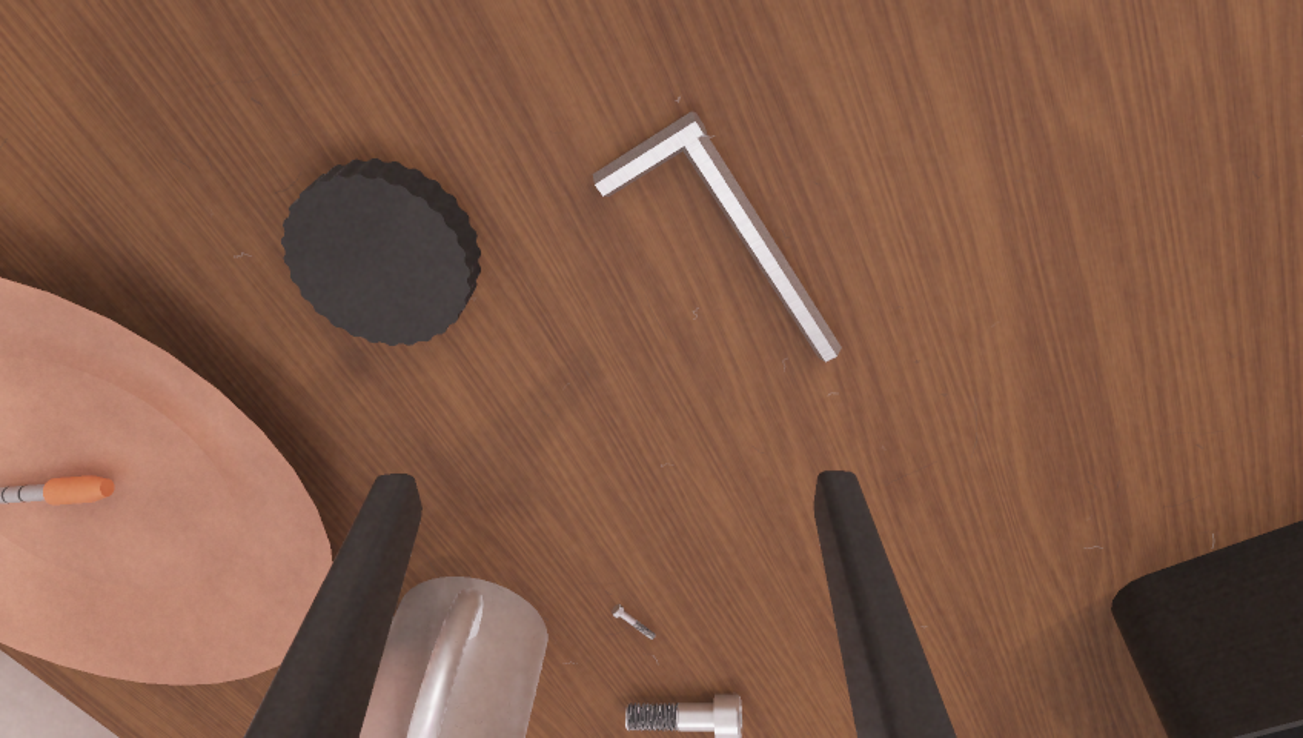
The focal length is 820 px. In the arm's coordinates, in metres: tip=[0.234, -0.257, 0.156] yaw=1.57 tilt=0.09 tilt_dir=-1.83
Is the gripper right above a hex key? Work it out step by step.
Hex key: at (733, 208)
Going straight down, the gripper lands at: (671, 197)
Gap right in the picture: about 0.018 m
Gap up in the picture: about 0.000 m
Picture right, in the arm's axes = (cos(yaw), sin(yaw)) = (cos(1.57), sin(1.57)) = (0.001, 1.000)
Picture up, in the arm's axes = (-sin(yaw), cos(yaw)) = (-1.000, 0.001)
Move = gap right * picture right + gap up * picture up = 0.018 * (0.001, 1.000) + 0.000 * (-1.000, 0.001) = (0.000, 0.018) m
Goal = tip + move = (0.234, -0.257) + (0.000, 0.018) = (0.234, -0.239) m
Length of the move = sqrt(0.000^2 + 0.018^2) = 0.018 m
Lined up (within 0.02 m)? 0.018 < 0.02, so yes
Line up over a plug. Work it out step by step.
Plug: at (60, 491)
Going straight down, the gripper lands at: (671, 197)
Gap right in the picture: about -0.231 m
Gap up in the picture: about -0.117 m
Picture right, in the arm's axes = (cos(yaw), sin(yaw)) = (cos(1.57), sin(1.57)) = (0.001, 1.000)
Picture up, in the arm's axes = (-sin(yaw), cos(yaw)) = (-1.000, 0.001)
Move = gap right * picture right + gap up * picture up = -0.231 * (0.001, 1.000) + (-0.117) * (-1.000, 0.001) = (0.117, -0.231) m
Goal = tip + move = (0.234, -0.257) + (0.117, -0.231) = (0.351, -0.488) m
Length of the move = sqrt(0.117^2 + (-0.231)^2) = 0.259 m
Lined up before the move (within 0.02 m)? 0.259 >= 0.02, so no
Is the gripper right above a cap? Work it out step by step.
Cap: at (381, 252)
Going straight down, the gripper lands at: (671, 197)
Gap right in the picture: about -0.083 m
Gap up in the picture: about -0.014 m
Picture right, in the arm's axes = (cos(yaw), sin(yaw)) = (cos(1.57), sin(1.57)) = (0.001, 1.000)
Picture up, in the arm's axes = (-sin(yaw), cos(yaw)) = (-1.000, 0.001)
Move = gap right * picture right + gap up * picture up = -0.083 * (0.001, 1.000) + (-0.014) * (-1.000, 0.001) = (0.014, -0.083) m
Goal = tip + move = (0.234, -0.257) + (0.014, -0.083) = (0.248, -0.340) m
Length of the move = sqrt(0.014^2 + (-0.083)^2) = 0.084 m
Lined up (within 0.02 m)? 0.084 >= 0.02, so no
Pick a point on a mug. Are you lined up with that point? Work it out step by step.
Mug: at (483, 671)
Going straight down, the gripper lands at: (671, 197)
Gap right in the picture: about -0.068 m
Gap up in the picture: about -0.173 m
Picture right, in the arm's axes = (cos(yaw), sin(yaw)) = (cos(1.57), sin(1.57)) = (0.001, 1.000)
Picture up, in the arm's axes = (-sin(yaw), cos(yaw)) = (-1.000, 0.001)
Move = gap right * picture right + gap up * picture up = -0.068 * (0.001, 1.000) + (-0.173) * (-1.000, 0.001) = (0.173, -0.068) m
Goal = tip + move = (0.234, -0.257) + (0.173, -0.068) = (0.407, -0.325) m
Length of the move = sqrt(0.173^2 + (-0.068)^2) = 0.186 m
Lined up (within 0.02 m)? 0.186 >= 0.02, so no
